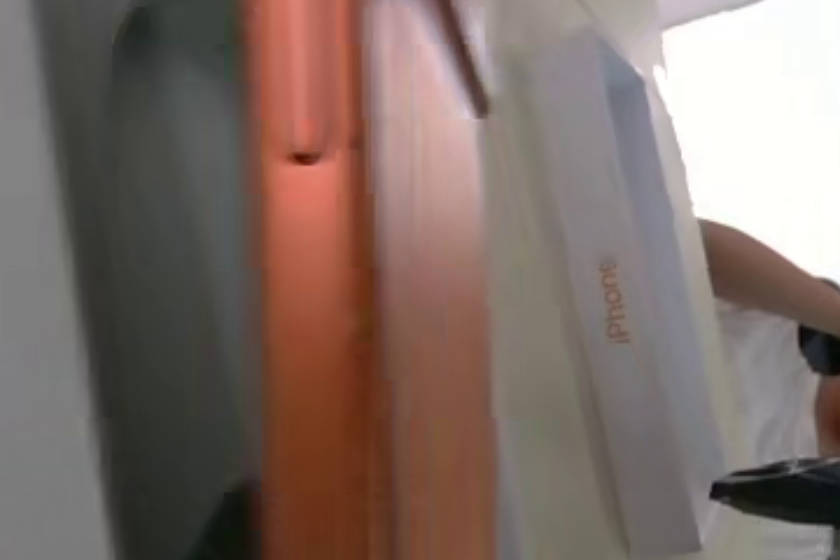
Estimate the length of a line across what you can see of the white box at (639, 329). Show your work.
Real span ≈ 18.9 cm
Endpoints: (574, 33), (688, 552)
Span in pixels = √((688 - 574)² + (552 - 33)²) = 531 px
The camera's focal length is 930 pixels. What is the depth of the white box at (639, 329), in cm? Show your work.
Depth = focal length · real span / span in pixels = 930 · 18.9 / 531 = 33.1 cm
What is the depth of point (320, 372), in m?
0.062
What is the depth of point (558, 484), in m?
0.272
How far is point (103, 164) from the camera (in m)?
0.112
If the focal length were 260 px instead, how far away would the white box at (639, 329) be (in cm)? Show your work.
Depth = focal length · real span / span in pixels = 260 · 18.9 / 531 = 9.3 cm
